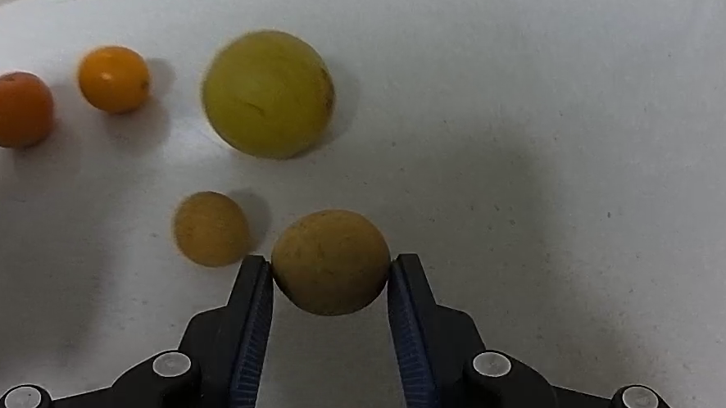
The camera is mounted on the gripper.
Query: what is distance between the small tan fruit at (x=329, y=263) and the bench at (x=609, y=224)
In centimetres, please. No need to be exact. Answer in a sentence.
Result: Taking depth into account, the small tan fruit at (x=329, y=263) and the bench at (x=609, y=224) are 12 cm apart.
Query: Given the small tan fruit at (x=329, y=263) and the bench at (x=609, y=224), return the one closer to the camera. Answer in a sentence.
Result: Measured from the camera, the closer of the small tan fruit at (x=329, y=263) and the bench at (x=609, y=224) is the small tan fruit.
